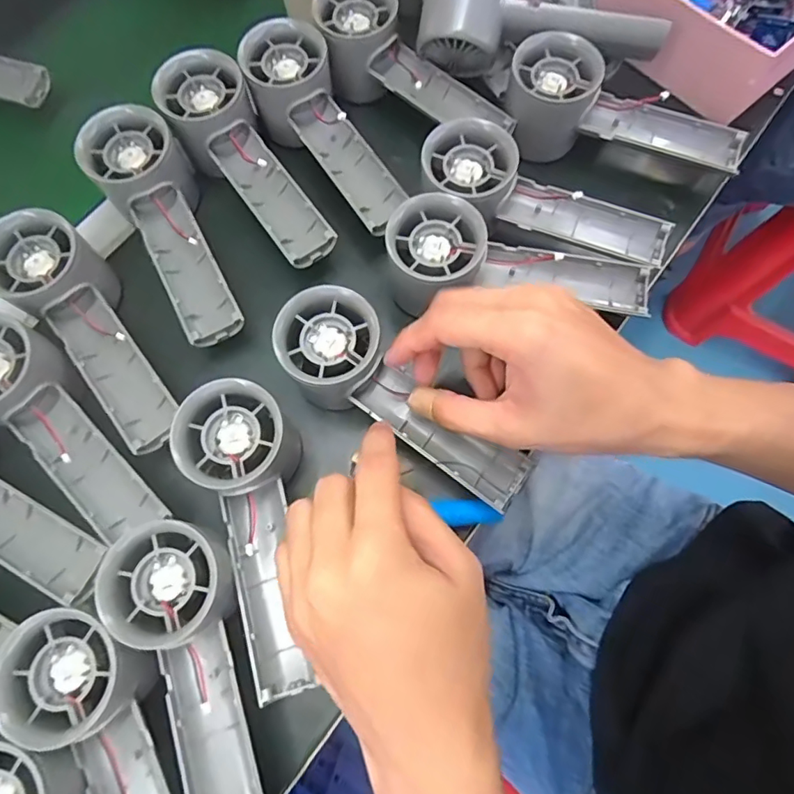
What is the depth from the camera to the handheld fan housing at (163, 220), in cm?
33.1
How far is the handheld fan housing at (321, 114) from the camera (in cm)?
35.1
